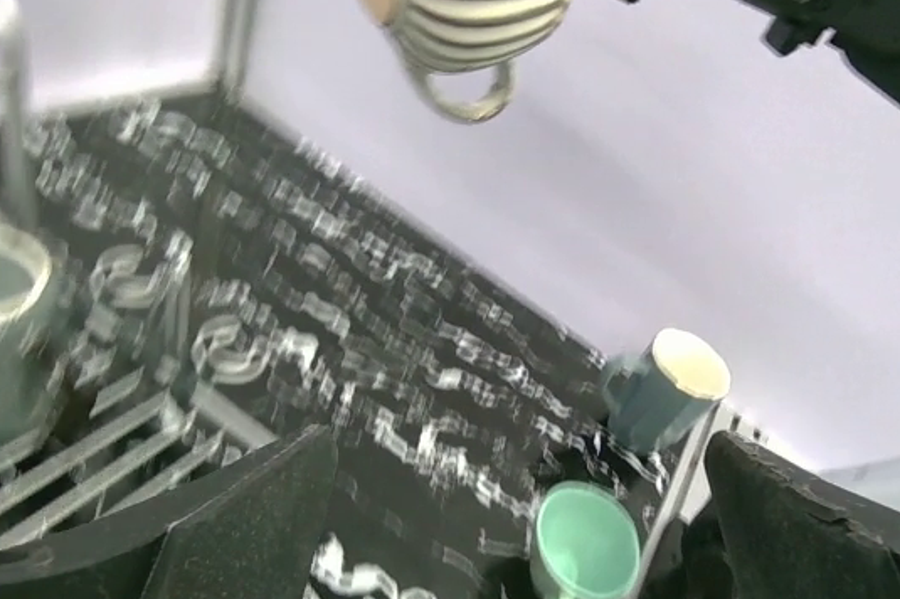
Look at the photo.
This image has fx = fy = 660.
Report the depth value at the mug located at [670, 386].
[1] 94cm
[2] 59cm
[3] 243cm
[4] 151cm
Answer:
2
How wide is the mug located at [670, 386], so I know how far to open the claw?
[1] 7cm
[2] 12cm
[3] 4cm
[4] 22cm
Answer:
2
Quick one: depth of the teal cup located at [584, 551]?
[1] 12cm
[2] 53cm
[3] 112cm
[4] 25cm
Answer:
2
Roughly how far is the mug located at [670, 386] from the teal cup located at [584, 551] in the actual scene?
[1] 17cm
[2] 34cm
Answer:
1
